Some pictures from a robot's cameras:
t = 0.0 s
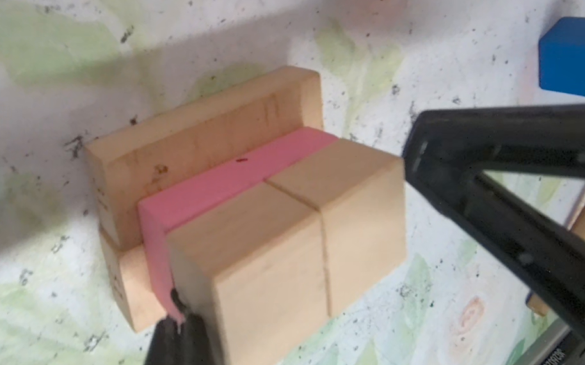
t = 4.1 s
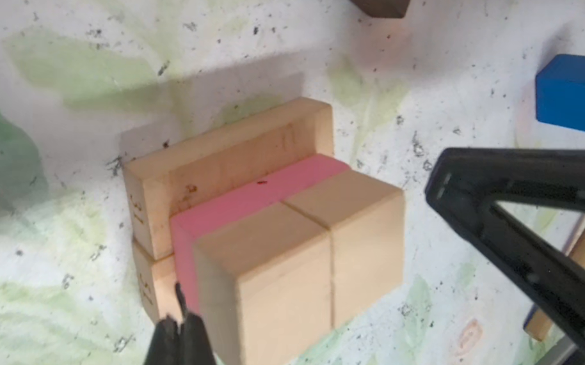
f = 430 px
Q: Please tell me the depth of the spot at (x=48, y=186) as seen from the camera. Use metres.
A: Its depth is about 0.109 m.
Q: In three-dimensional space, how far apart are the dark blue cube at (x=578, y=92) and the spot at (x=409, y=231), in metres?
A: About 0.131 m.
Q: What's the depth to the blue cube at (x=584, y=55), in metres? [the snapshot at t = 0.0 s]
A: Around 0.269 m.
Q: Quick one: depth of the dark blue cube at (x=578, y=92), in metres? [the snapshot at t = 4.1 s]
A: I'd say 0.289 m.
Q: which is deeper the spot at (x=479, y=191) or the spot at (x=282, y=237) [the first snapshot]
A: I think the spot at (x=479, y=191).
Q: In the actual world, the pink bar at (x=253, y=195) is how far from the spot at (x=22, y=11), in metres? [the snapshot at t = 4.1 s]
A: Looks like 0.080 m.
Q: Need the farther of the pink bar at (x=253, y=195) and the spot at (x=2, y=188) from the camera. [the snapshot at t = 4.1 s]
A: The pink bar at (x=253, y=195) is farther.
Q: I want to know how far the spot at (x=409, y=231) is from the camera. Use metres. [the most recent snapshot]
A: Estimated at 0.247 m.
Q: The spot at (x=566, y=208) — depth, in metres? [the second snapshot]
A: About 0.133 m.
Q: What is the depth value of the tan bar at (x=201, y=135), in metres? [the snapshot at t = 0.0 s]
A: Maybe 0.115 m.
